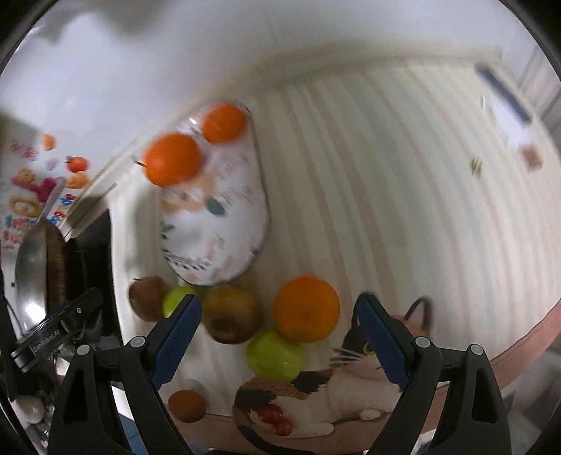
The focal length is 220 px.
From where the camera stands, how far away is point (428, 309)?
0.602 feet

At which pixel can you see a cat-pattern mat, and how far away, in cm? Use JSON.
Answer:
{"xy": [333, 391], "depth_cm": 19.7}

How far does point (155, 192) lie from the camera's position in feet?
1.056

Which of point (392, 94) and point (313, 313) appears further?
point (392, 94)

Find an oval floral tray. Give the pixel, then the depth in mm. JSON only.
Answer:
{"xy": [224, 238], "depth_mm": 258}

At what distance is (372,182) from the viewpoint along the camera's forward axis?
224 millimetres

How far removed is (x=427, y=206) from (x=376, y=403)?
0.773 feet

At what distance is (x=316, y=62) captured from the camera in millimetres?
248

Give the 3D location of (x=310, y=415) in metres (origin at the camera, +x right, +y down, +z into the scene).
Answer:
(0.039, 0.219, 0.196)

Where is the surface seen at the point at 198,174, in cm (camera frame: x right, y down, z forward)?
(-11.4, -9.0, 28.4)

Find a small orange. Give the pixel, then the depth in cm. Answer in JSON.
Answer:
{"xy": [188, 406], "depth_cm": 21.0}

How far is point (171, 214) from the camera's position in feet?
0.905

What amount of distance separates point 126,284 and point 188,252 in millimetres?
181

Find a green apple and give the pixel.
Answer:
(176, 299)

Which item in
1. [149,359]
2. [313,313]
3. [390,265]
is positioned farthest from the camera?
[390,265]

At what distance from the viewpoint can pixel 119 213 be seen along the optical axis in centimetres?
35.1

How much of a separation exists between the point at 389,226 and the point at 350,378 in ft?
0.570

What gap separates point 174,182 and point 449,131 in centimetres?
37.9

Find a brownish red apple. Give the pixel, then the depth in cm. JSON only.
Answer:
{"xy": [147, 297], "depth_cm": 23.2}

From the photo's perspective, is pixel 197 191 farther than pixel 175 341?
Yes

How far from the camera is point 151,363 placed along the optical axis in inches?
2.34

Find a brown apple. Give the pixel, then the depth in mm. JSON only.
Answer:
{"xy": [231, 313], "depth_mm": 187}

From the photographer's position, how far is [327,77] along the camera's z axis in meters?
0.264
